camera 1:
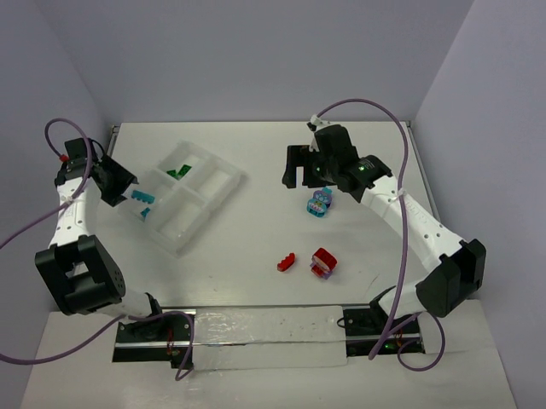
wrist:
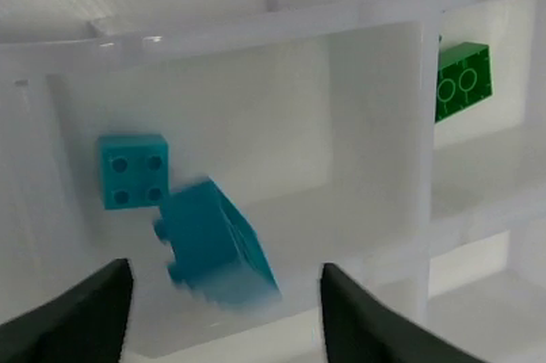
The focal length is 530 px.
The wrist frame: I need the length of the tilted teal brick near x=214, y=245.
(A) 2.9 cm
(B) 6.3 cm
B
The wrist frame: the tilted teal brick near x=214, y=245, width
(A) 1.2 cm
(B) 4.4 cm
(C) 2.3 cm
B
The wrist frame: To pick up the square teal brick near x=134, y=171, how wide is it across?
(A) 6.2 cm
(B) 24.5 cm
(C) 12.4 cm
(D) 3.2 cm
D
